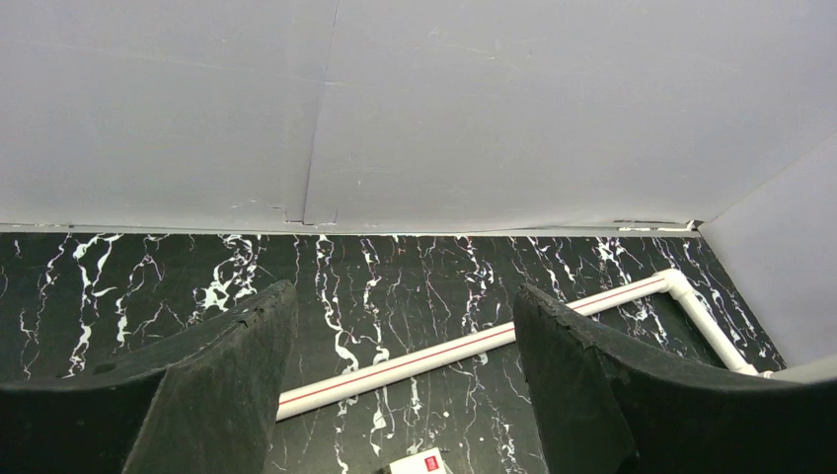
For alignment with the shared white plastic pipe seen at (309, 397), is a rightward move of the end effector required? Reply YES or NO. NO.
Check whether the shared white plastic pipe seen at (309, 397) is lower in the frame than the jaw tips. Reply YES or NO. YES.
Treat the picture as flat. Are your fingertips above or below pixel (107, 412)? Above.
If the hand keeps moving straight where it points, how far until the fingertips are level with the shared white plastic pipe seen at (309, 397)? 0.078 metres.
